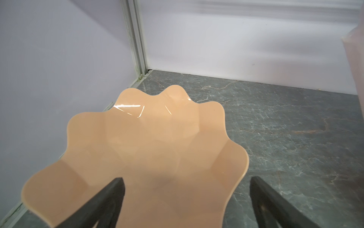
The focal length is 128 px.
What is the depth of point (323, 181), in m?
0.200
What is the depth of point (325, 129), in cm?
27.7
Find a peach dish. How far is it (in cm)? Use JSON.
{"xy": [157, 138], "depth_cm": 24.6}
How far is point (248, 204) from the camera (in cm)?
17.8
